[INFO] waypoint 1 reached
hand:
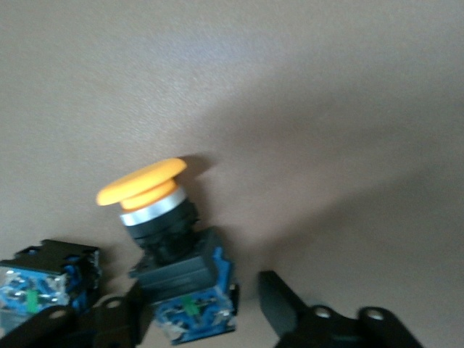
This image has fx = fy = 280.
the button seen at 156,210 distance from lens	4.4in
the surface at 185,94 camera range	5.1in
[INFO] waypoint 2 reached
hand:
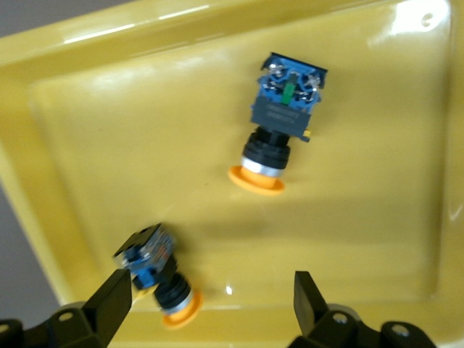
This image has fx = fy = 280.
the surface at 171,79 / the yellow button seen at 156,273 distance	5.5in
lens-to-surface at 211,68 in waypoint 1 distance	5.0in
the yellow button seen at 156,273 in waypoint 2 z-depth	8.3in
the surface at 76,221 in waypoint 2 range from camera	9.5in
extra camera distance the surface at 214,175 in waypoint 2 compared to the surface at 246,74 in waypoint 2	1.1in
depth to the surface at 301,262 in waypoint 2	8.9in
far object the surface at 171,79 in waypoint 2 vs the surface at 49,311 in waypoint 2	the surface at 49,311 in waypoint 2
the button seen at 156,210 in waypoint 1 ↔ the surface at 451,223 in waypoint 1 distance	5.2in
